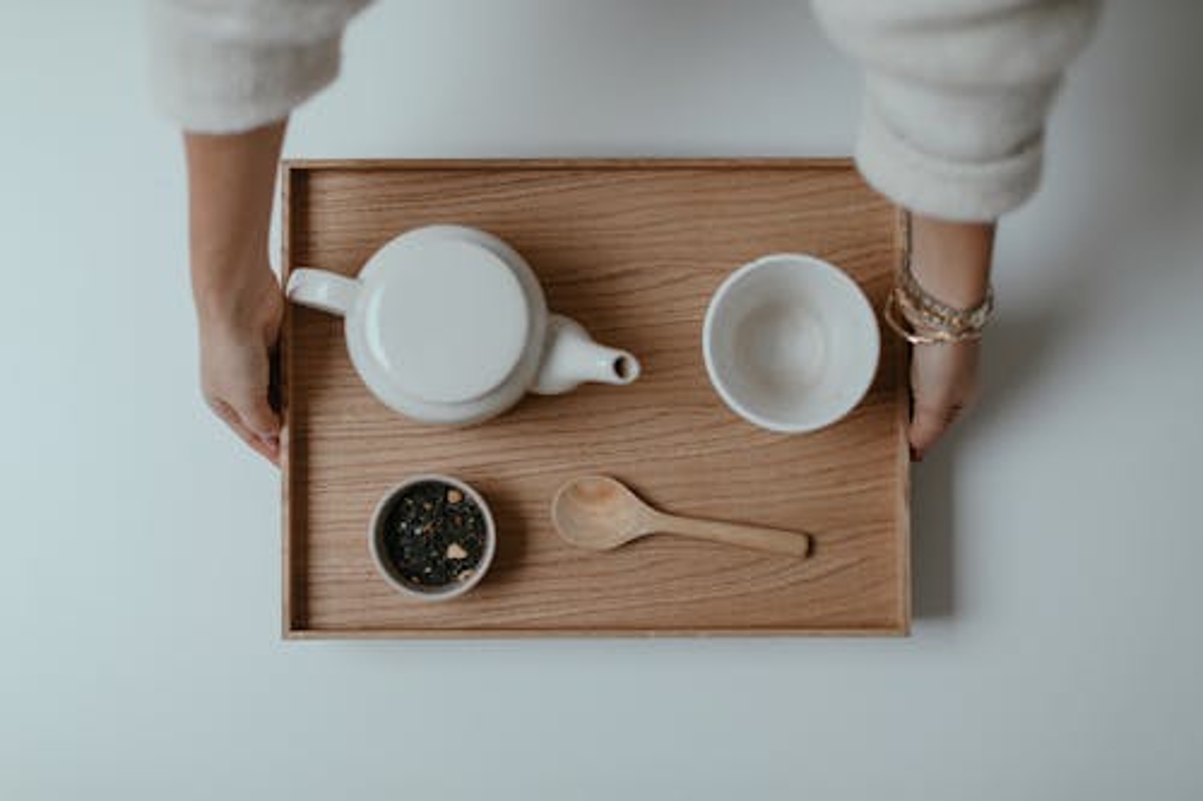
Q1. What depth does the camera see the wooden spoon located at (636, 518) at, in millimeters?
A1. 1044 millimeters

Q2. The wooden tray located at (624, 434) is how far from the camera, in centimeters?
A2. 105.5 centimeters

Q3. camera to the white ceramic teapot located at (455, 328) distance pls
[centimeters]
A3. 100.2 centimeters

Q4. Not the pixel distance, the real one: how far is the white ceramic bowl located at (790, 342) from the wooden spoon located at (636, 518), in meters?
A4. 0.131 meters

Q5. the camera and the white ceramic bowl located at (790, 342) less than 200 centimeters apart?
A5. Yes

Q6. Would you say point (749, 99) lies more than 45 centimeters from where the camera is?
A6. Yes

